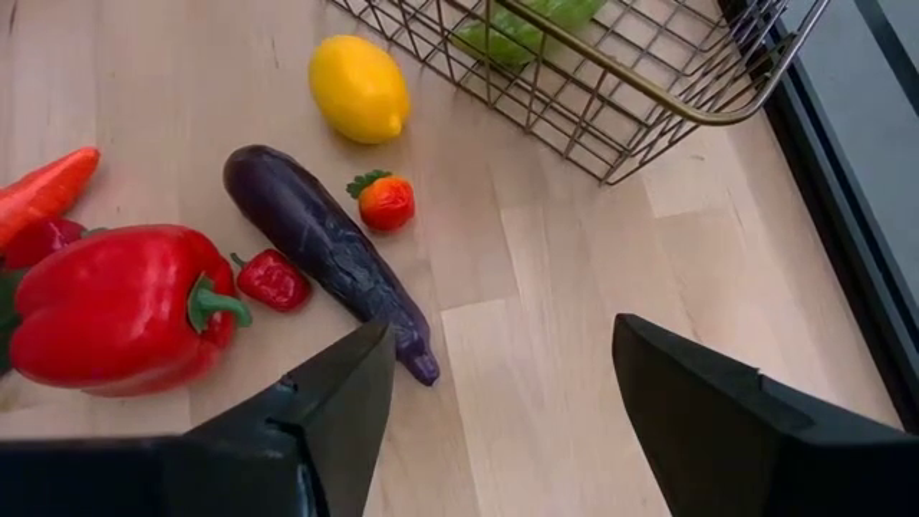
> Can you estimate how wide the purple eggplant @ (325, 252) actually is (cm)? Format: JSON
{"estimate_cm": 3}
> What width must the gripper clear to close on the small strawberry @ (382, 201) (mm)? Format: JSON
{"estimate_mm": 32}
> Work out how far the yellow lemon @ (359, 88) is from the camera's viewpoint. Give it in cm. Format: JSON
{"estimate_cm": 26}
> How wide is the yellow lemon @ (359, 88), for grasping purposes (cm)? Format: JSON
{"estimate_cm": 6}
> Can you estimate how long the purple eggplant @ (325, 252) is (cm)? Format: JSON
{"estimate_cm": 15}
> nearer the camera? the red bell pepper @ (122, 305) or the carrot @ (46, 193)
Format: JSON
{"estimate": "red bell pepper"}
